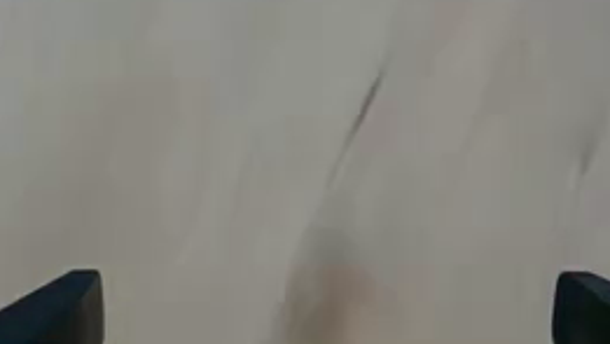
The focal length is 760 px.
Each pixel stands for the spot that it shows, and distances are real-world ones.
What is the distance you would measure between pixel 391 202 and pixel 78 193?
128 millimetres

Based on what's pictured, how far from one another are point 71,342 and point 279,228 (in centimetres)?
21.5

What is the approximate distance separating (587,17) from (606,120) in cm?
4.1

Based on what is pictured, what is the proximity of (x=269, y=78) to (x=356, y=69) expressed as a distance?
0.04 m

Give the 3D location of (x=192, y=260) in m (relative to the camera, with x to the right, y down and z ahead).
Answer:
(-0.046, 0.036, 0.304)

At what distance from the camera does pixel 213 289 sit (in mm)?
303

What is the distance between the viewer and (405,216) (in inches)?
11.89

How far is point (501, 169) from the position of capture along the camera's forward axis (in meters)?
0.30

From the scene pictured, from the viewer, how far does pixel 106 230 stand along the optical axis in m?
0.31

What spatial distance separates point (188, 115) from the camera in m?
0.31

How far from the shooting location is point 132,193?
307mm

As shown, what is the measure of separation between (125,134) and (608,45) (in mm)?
196

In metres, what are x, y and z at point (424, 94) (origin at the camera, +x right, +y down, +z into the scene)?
(0.047, -0.031, 0.305)

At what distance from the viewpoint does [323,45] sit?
12.13 inches

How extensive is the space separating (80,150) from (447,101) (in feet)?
0.49

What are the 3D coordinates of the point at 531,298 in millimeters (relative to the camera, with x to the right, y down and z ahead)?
(87, 49, 298)

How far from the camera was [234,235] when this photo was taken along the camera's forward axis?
304 millimetres

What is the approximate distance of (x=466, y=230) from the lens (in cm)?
30.1
